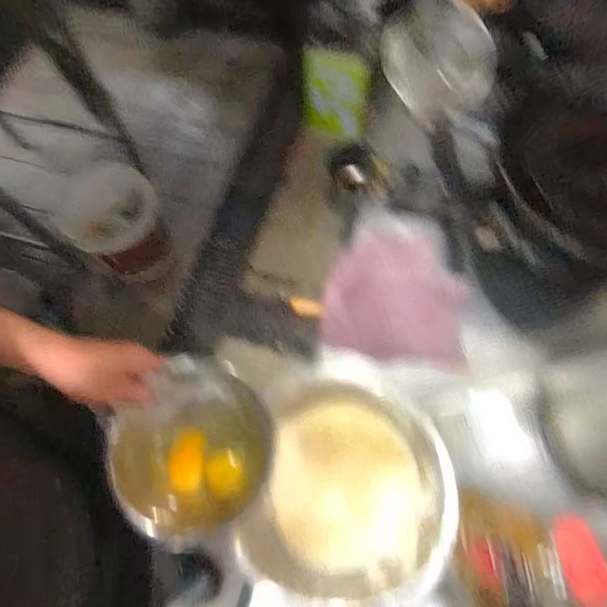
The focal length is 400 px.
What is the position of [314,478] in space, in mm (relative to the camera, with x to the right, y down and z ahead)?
(18, 294, 666)

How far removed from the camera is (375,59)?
1.491m

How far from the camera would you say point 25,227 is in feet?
4.380

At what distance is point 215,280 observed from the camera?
1542 mm

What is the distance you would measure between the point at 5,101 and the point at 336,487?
1.895 metres

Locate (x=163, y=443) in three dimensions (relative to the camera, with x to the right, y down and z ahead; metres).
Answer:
(-0.163, 0.163, 0.457)

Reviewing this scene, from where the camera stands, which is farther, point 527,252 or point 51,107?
point 51,107

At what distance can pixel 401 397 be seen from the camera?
0.641m

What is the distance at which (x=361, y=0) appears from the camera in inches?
57.33

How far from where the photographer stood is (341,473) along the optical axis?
2.159 feet

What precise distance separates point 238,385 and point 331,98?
5.270 ft

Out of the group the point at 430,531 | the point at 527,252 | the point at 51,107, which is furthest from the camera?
the point at 51,107

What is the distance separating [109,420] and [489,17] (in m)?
1.508

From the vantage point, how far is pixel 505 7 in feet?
3.925

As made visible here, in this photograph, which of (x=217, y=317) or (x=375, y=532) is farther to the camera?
(x=217, y=317)

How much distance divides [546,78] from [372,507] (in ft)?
3.062

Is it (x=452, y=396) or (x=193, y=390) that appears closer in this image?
(x=193, y=390)

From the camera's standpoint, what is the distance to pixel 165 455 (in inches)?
17.97

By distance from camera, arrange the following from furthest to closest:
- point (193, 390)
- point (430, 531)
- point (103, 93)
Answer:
1. point (103, 93)
2. point (430, 531)
3. point (193, 390)

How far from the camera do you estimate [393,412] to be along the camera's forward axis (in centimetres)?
64.2

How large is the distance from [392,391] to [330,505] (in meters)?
0.211

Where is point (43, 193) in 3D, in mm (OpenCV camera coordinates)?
(-1086, -459, 1619)

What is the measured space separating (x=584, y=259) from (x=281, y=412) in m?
0.644
